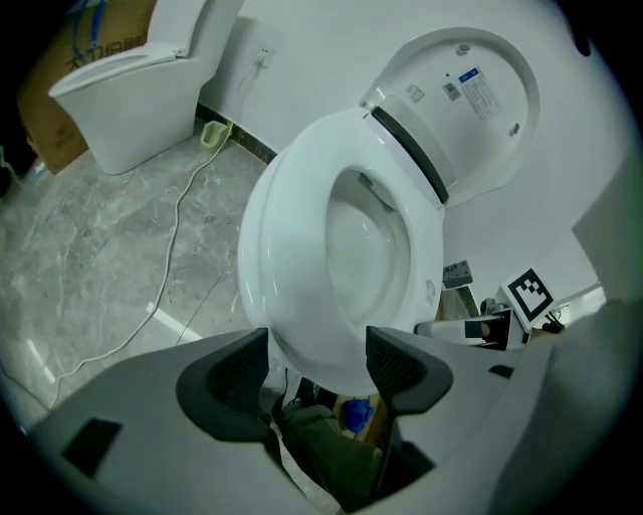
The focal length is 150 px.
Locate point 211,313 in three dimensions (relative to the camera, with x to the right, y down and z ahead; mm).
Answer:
(-339, 183, 397)

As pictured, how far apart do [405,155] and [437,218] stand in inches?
7.13

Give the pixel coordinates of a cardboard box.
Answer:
[56,123]

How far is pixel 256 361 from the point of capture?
0.228 feet

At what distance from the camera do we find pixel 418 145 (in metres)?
0.290

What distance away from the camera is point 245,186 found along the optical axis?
608mm

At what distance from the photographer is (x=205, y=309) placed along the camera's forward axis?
15.40 inches

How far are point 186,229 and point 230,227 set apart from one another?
6.31 inches

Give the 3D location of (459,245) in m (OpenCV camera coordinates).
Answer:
(0.490, -0.031, 0.423)

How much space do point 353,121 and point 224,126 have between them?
26.64 inches

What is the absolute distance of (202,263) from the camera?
42.8 cm

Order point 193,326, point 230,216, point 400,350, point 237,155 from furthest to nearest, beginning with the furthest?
1. point 237,155
2. point 230,216
3. point 193,326
4. point 400,350

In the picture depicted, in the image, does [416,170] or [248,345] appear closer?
[248,345]

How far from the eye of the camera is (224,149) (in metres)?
0.603

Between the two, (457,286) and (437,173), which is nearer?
(437,173)

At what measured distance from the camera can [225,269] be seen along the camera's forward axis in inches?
18.30

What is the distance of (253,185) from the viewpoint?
2.077ft

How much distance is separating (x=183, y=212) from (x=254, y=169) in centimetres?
39.8
